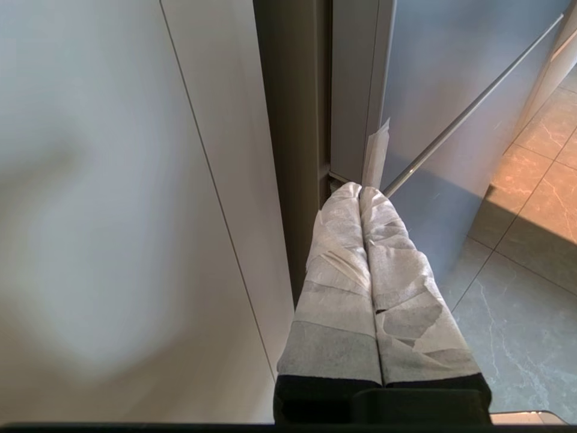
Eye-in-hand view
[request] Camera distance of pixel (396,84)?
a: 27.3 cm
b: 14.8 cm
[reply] a: 27.3 cm
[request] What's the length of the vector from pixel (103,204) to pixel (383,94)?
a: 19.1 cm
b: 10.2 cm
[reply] a: 19.1 cm
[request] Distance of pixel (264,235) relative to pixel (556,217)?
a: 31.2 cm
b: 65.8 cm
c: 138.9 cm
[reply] c: 138.9 cm
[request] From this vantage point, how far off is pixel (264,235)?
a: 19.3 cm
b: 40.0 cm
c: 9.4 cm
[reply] b: 40.0 cm
